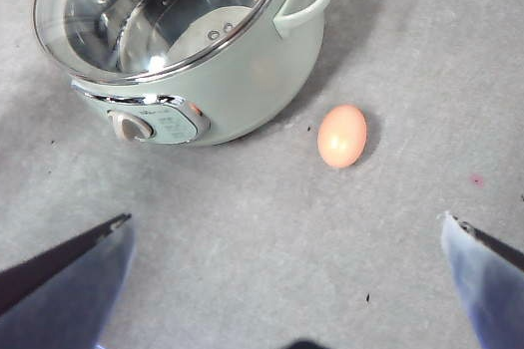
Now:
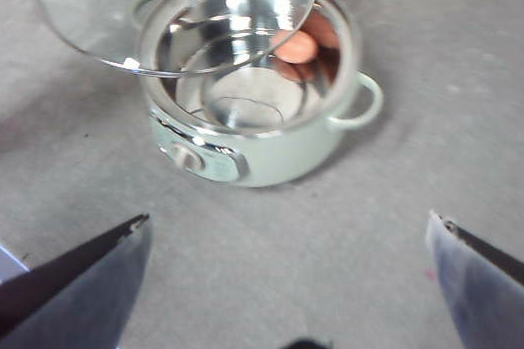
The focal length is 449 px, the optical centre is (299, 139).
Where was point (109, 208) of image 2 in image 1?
[88, 211]
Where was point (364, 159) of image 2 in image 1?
[359, 67]
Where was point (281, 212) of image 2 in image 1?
[275, 160]
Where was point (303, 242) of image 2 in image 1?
[307, 186]
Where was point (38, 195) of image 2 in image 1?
[17, 219]
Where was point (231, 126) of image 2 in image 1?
hidden
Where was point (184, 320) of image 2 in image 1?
[189, 312]
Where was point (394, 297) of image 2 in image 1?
[435, 220]
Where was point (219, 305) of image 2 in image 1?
[225, 285]
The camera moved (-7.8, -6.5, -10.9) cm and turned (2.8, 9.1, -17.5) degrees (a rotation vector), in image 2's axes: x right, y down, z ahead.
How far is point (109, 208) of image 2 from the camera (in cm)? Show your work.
In image 1: (88, 211)
Lens distortion: small
Without the rotation = (88, 211) rotated by (-2.8, -9.1, 17.5) degrees = (-25, 156)
Disparity in x = -25 − 109 = -134 px
Pixels from centre = -25 − 299 = -324 px
Depth = (focal length × move right − pixels from centre × move ahead) / disparity = (449 × (-7.8) − (-324) × (-10.9)) / (-134) = (-3502.2 − 3531.6) / (-134) = -7033.8 / (-134) = 52.5 cm
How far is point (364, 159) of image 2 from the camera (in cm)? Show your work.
In image 1: (359, 67)
Lens distortion: small
Without the rotation = (359, 67) rotated by (-2.8, -9.1, 17.5) degrees = (303, 100)
Disparity in x = 303 − 364 = -61 px
Pixels from centre = 303 − 299 = 4 px
Depth = (focal length × move right − pixels from centre × move ahead) / disparity = (449 × (-7.8) − 4 × (-10.9)) / (-61) = (-3502.2 − (-43.6)) / (-61) = -3458.6 / (-61) = 56.7 cm
